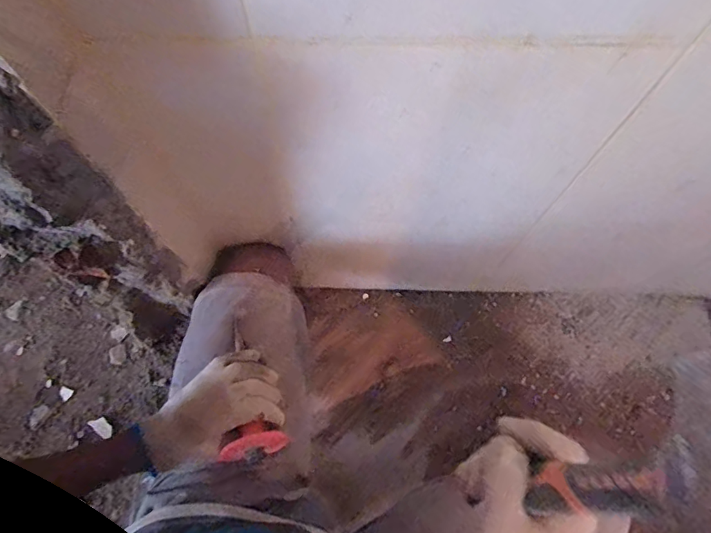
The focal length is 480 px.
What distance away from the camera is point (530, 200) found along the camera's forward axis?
0.612 meters

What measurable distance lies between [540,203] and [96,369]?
78.9 centimetres

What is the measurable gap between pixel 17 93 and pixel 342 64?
0.786 ft

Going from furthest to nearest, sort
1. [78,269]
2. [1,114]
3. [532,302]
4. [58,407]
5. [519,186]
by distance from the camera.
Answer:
[532,302], [58,407], [519,186], [78,269], [1,114]

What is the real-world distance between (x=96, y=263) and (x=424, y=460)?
2.025 ft

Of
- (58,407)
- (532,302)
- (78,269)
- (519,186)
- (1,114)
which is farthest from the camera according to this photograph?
(532,302)

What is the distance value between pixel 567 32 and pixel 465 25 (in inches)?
3.03

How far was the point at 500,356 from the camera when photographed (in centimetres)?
91.9

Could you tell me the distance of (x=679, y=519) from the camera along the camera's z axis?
0.208 metres

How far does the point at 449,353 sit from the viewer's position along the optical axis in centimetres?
91.9

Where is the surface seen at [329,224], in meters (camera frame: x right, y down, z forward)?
(-0.038, -0.059, 0.684)

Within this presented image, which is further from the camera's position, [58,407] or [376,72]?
[58,407]

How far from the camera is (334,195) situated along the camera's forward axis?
0.618 metres

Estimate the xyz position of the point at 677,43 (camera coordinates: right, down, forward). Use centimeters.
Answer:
(24.3, -16.8, 37.7)

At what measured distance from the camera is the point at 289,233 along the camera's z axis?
70.7 centimetres

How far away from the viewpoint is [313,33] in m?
0.366

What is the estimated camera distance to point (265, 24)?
355 mm

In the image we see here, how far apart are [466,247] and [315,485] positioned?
0.464 m

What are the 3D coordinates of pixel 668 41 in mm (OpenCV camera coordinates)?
(234, -169, 375)

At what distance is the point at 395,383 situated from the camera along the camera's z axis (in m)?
0.894

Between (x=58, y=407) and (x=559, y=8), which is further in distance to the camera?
(x=58, y=407)

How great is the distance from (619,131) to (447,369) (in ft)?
1.780

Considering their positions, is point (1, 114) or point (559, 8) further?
point (559, 8)
